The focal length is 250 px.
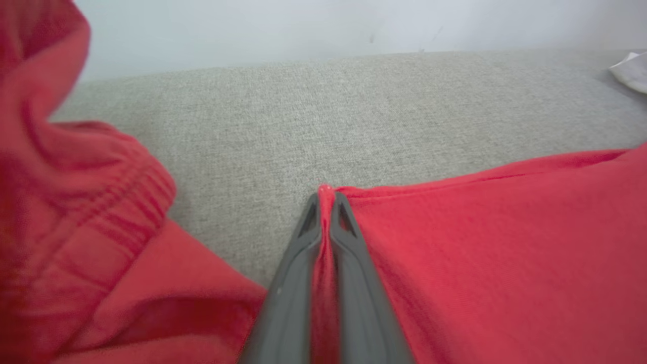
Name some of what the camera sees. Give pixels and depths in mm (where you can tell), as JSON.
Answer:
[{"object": "pale wall", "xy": [252, 25], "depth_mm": 283}, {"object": "red cloth", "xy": [480, 253]}]

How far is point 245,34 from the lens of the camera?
28.8cm

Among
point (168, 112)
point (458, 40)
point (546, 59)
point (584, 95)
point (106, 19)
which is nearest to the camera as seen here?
point (168, 112)

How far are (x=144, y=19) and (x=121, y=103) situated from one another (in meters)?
0.19

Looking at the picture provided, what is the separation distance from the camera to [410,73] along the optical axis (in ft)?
0.53

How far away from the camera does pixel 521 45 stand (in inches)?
15.09

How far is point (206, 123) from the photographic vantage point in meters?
0.12

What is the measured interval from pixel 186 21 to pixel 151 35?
4.3 cm

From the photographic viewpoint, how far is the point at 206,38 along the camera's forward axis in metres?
0.28

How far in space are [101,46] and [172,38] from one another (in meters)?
0.08

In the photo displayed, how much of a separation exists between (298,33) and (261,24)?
0.151ft

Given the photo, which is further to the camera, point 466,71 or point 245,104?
point 466,71

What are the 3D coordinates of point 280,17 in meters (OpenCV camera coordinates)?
(-0.047, -0.183, 0.281)

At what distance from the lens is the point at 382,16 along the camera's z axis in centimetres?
30.6

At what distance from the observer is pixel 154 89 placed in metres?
0.14

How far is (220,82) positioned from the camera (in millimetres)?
145

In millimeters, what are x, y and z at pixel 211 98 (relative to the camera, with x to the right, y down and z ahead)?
(-60, -42, 135)

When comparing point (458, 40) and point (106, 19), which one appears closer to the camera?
point (106, 19)
